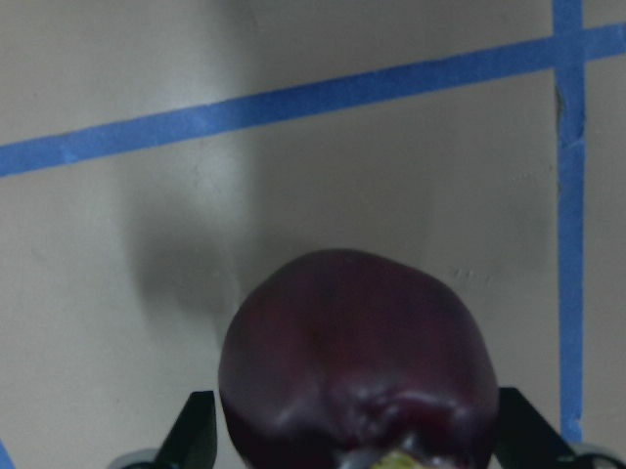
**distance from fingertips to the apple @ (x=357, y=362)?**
4.8 centimetres in a straight line.

